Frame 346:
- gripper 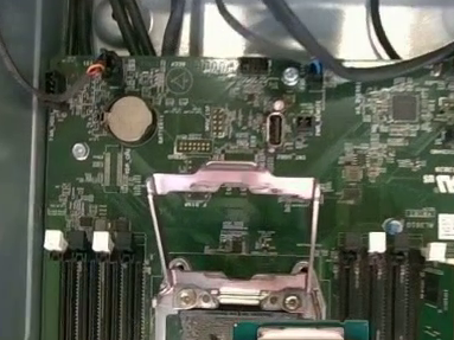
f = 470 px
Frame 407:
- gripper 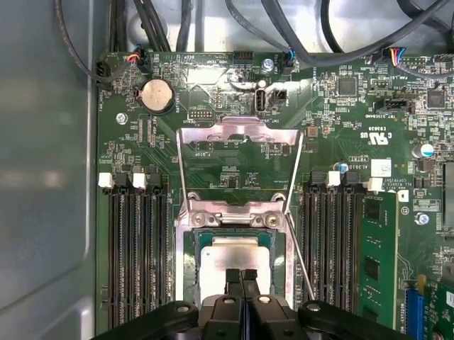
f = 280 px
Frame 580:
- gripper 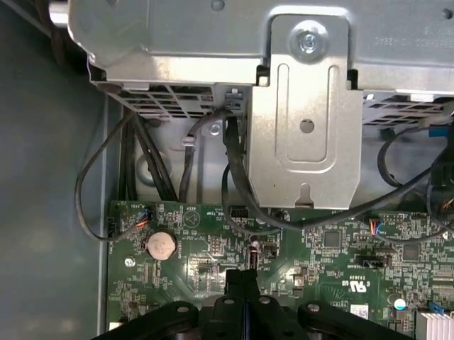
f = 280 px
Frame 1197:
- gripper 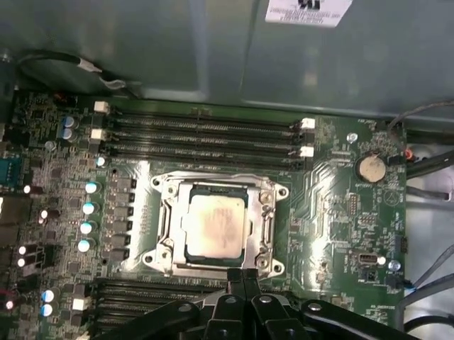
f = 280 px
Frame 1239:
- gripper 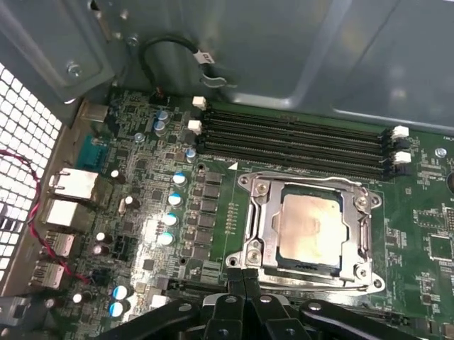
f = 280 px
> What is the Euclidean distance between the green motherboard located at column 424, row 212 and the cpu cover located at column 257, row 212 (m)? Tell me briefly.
They're about 0.120 m apart.
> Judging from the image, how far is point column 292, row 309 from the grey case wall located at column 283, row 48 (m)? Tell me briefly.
Estimated: 0.143 m.
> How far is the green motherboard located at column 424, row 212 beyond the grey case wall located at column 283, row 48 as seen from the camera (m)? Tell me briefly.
The green motherboard located at column 424, row 212 is 0.027 m farther back.
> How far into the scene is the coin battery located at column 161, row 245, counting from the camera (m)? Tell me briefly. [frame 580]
Roughly 0.198 m.
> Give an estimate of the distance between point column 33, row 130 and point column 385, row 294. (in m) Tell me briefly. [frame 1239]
~0.230 m
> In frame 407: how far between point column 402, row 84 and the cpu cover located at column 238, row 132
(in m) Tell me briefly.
About 0.113 m.
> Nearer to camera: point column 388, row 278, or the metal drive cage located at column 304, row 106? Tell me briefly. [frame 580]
That's the metal drive cage located at column 304, row 106.
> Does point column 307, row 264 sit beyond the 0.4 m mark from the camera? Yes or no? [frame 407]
no
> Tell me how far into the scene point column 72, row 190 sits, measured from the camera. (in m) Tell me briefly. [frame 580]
The camera is 0.160 m from point column 72, row 190.
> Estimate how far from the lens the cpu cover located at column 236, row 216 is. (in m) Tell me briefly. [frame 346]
0.211 m or so.
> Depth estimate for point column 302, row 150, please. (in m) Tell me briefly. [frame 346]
The camera is 0.211 m from point column 302, row 150.
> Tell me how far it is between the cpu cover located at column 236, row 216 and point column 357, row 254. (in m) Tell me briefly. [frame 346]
About 0.056 m.
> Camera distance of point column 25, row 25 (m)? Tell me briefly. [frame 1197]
Point column 25, row 25 sits about 0.136 m away.
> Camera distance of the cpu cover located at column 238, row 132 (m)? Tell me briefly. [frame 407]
Depth: 0.175 m.
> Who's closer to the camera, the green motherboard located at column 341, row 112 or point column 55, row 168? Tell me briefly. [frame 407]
Point column 55, row 168 is nearer.
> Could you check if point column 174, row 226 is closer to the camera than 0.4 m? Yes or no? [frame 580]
yes
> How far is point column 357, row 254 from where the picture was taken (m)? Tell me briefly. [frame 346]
Its depth is about 0.191 m.
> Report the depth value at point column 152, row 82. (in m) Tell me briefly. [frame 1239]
That's 0.199 m.
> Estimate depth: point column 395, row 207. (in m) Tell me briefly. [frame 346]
0.203 m.
